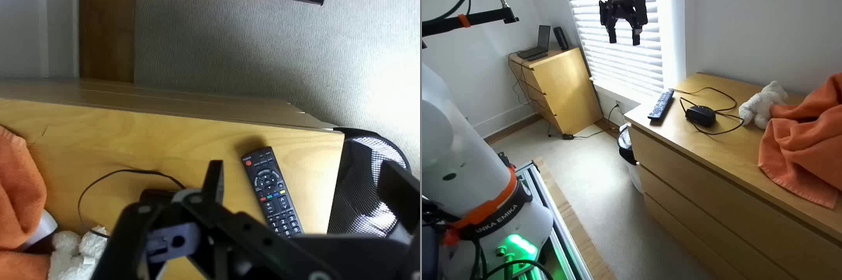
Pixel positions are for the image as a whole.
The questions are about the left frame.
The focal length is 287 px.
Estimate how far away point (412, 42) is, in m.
1.12
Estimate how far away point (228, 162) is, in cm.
45.6
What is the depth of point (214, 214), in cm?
10.4
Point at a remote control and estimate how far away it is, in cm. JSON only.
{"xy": [270, 189], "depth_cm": 44.2}
